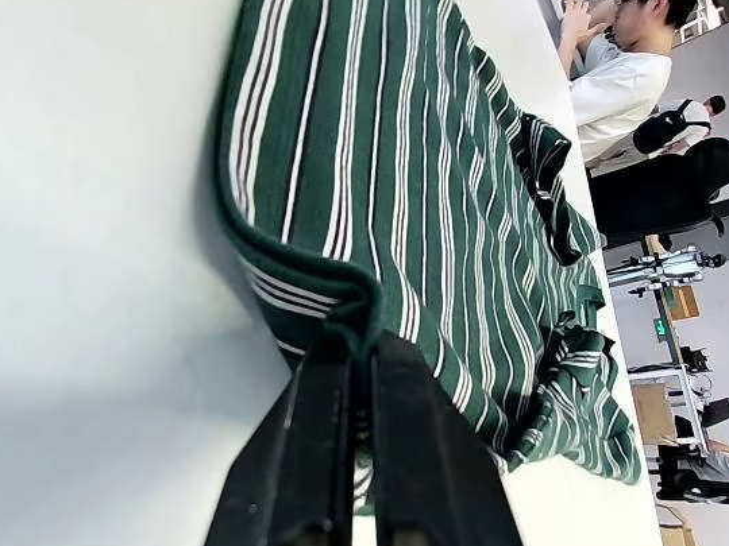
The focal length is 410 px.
### The spot at pixel column 207, row 360 closer than 17 centimetres to the lens?
Yes

### camera to the spot at pixel column 348, row 357 distance pls
Answer in a sentence.
I'd estimate 8.0 centimetres.

### Which is nearest the camera out of the spot at pixel column 246, row 30 and the spot at pixel column 19, row 263? Answer in a sentence.
It looks like the spot at pixel column 19, row 263 is nearer.

### What distance separates the spot at pixel column 168, row 171 from the camera? Tell me briefly.
10.6 centimetres, roughly.

### What is the depth value of the spot at pixel column 15, row 192? Tell me briefly.
Somewhere near 8.4 centimetres.

